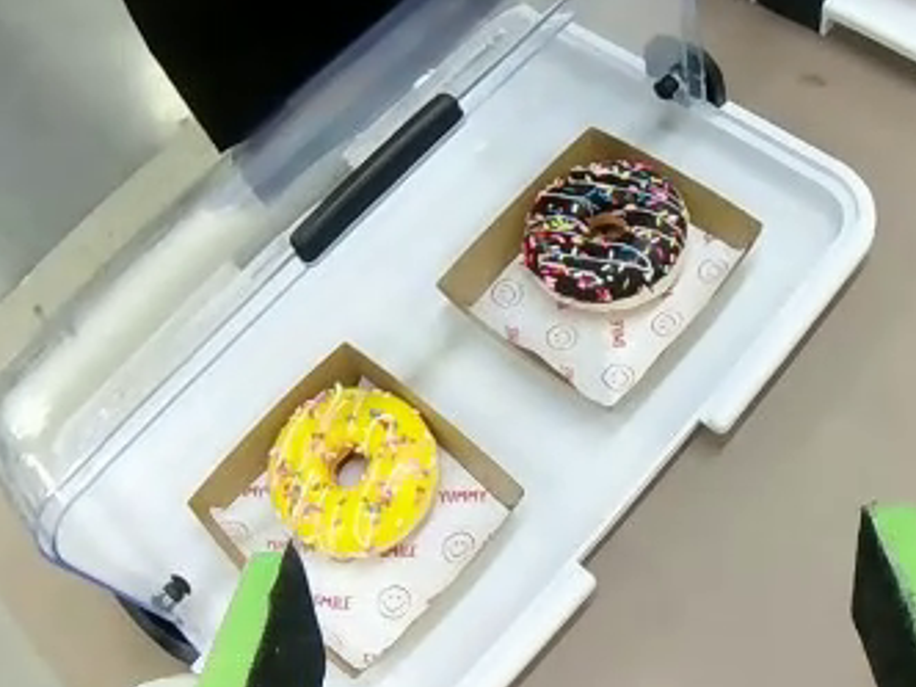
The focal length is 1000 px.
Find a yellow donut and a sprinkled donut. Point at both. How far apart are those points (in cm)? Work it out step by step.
Yellow donut: pixel (360, 520), depth ≈ 49.6 cm
Sprinkled donut: pixel (605, 238), depth ≈ 55.8 cm
Gap across the image ≈ 19.4 cm
Depth gap = 55.8 - 49.6 = 6.2 cm
Total distance = √(gap across the image² + depth gap²) = √(19.4² + 6.2²) = 20.4 cm
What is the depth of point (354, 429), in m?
0.522
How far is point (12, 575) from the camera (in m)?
0.540
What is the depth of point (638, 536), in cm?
50.8
